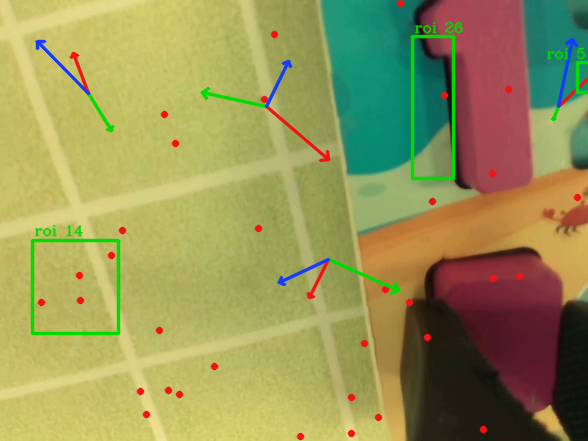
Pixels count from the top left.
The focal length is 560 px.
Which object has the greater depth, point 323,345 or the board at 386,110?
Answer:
point 323,345
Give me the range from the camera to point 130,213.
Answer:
roughly 5.1 inches
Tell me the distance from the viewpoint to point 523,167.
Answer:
roughly 4.1 inches
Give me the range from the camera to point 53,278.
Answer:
roughly 5.3 inches
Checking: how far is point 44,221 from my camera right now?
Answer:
roughly 5.2 inches
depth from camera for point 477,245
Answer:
roughly 4.6 inches
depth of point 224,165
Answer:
roughly 5.0 inches
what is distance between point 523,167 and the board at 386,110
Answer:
roughly 1.1 inches
